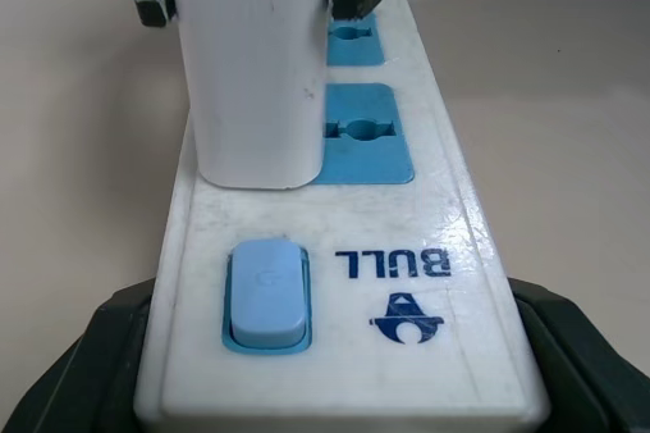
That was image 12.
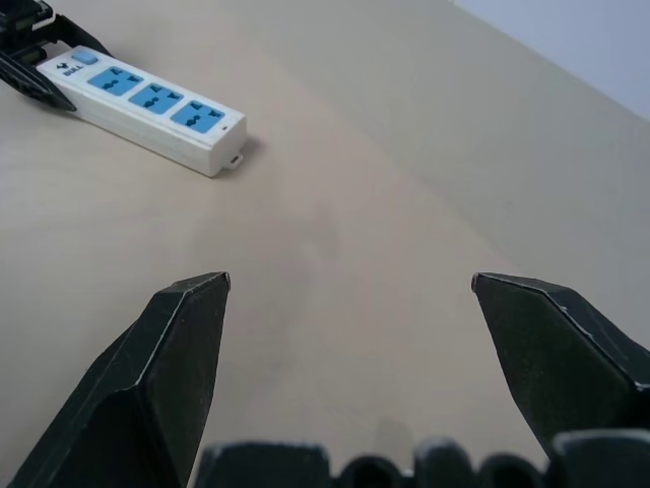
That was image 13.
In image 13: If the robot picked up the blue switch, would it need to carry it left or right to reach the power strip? Right.
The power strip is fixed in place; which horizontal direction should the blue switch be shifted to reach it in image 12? Right.
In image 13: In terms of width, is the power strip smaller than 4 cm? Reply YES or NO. NO.
